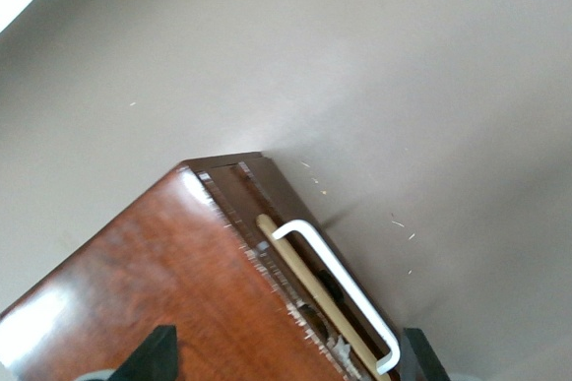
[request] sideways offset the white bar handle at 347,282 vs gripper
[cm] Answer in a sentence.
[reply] The off-center distance of the white bar handle at 347,282 from the gripper centerline is 3.9 cm to the right.
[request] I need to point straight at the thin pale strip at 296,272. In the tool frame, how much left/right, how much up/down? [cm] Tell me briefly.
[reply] Go 0.5 cm to the left and 2.4 cm down.
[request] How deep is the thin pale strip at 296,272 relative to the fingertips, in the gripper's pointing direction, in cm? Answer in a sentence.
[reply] Only counting the approach direction, the thin pale strip at 296,272 is forward of the fingertip plane by 17.4 cm.
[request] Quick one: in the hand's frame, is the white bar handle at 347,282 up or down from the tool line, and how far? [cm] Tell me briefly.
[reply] Go 3.3 cm down.
